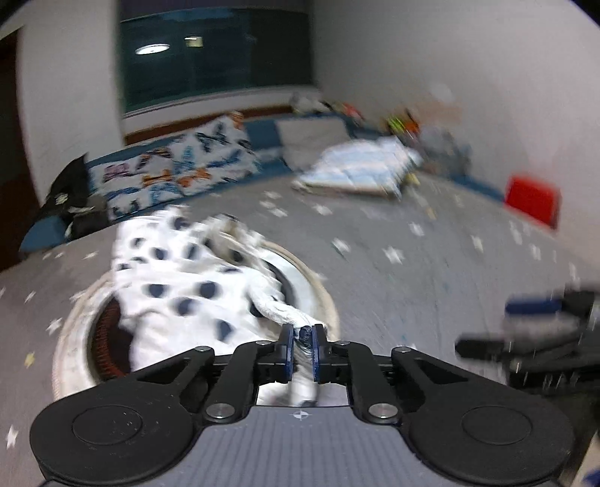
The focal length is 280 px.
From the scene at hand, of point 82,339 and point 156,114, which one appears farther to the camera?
point 156,114

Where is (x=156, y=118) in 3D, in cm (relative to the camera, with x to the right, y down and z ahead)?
(-125.1, -125.7, 193.0)

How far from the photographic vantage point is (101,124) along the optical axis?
4.546 feet

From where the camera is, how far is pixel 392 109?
1961 mm

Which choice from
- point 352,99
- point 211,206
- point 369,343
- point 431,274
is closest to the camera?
point 369,343

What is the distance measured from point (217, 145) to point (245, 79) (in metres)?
1.22

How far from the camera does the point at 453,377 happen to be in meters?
0.07

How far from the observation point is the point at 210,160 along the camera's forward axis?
167.7 centimetres

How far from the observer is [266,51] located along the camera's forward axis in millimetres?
2241

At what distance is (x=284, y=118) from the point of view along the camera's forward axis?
1.93m

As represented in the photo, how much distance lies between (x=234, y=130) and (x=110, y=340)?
1.81 meters

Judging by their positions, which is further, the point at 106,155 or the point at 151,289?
the point at 106,155

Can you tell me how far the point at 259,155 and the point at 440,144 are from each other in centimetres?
124.6

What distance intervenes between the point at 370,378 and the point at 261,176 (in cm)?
180.0

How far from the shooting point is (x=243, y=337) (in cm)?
19.1

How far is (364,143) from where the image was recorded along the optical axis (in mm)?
584

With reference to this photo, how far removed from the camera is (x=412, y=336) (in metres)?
0.22

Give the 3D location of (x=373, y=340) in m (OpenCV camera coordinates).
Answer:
(0.058, 0.063, 0.221)

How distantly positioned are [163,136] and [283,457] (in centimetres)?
219.3

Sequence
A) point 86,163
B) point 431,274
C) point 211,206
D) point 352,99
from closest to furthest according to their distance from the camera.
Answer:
point 431,274
point 211,206
point 86,163
point 352,99

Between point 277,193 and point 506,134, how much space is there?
5.341 feet

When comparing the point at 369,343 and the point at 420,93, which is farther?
the point at 420,93

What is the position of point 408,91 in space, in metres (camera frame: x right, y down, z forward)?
(0.819, -1.330, 1.749)
